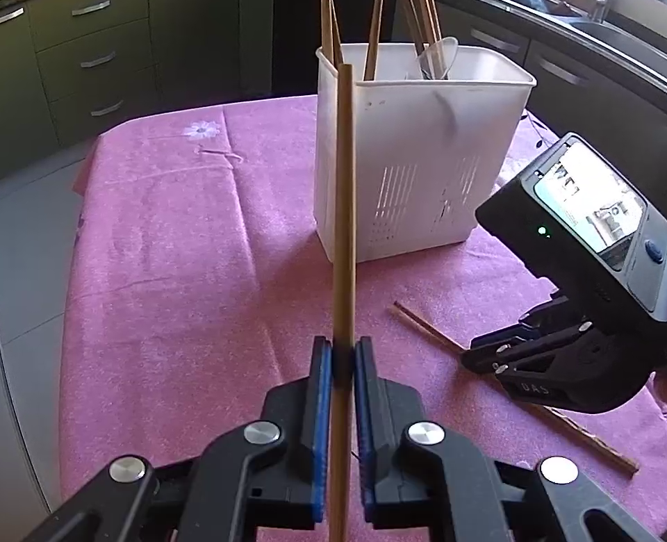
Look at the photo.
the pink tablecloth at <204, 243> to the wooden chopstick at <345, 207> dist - 24.7cm.
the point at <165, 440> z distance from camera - 23.4cm.
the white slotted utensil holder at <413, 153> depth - 26.4cm.
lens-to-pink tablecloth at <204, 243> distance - 34.3cm.
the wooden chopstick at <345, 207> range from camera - 12.2cm.
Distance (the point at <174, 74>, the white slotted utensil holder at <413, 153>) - 169.5cm.
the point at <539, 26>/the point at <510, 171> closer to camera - The point at <510, 171>.
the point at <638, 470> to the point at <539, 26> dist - 82.4cm.
